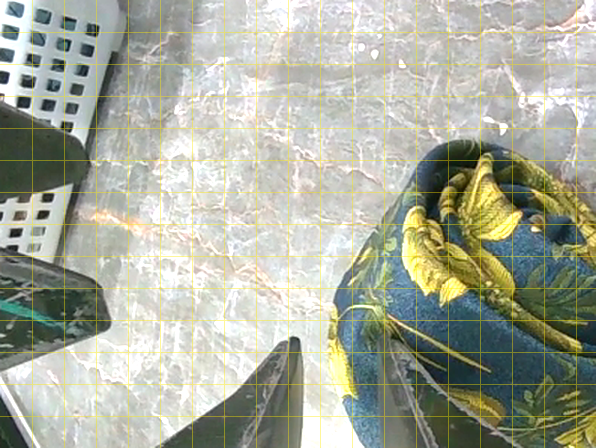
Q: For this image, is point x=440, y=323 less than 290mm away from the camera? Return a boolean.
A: true
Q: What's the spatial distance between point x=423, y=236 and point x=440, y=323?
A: 18mm
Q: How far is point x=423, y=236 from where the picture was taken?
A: 133mm
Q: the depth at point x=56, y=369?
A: 397mm
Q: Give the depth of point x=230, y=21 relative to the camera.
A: 297mm
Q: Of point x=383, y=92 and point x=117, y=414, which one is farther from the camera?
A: point x=117, y=414
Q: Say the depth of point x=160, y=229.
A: 327mm
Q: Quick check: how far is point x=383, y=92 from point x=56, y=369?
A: 276mm
